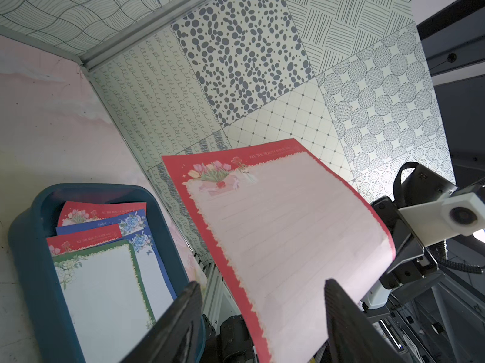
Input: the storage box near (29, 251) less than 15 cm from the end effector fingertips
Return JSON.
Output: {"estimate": false}
